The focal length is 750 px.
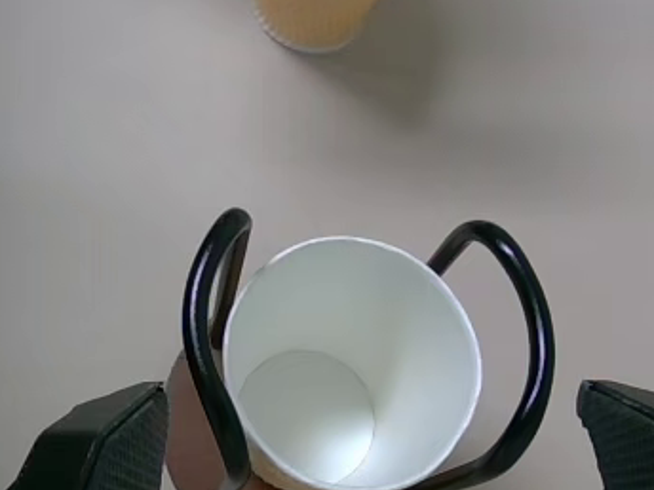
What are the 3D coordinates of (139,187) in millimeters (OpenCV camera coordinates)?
(-78, -24, 314)

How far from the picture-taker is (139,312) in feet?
0.96

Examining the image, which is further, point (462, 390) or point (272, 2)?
point (272, 2)

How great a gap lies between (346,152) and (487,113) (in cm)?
7.5

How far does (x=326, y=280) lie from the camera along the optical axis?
9.25 inches

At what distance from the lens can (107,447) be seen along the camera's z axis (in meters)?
0.08

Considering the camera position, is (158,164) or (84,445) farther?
(158,164)

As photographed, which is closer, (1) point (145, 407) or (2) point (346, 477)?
(1) point (145, 407)

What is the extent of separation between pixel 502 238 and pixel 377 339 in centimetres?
7.3

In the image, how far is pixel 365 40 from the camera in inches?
14.46

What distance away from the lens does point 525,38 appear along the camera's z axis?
15.26 inches

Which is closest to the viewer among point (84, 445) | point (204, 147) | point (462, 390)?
point (84, 445)

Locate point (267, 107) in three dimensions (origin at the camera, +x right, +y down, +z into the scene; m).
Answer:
(-0.027, -0.061, 0.342)

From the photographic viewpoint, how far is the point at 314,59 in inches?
14.07

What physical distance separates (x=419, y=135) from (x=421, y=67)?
38mm

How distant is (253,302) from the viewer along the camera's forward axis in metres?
0.22

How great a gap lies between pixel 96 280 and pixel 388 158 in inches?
5.49

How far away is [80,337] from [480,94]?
0.22m

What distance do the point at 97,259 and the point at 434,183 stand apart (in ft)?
0.50

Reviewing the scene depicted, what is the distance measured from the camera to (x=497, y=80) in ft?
1.23

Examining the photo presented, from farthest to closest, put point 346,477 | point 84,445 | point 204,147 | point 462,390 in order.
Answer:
point 204,147
point 346,477
point 462,390
point 84,445

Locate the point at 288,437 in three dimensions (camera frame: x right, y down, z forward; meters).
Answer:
(-0.014, 0.070, 0.269)

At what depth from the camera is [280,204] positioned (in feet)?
1.06
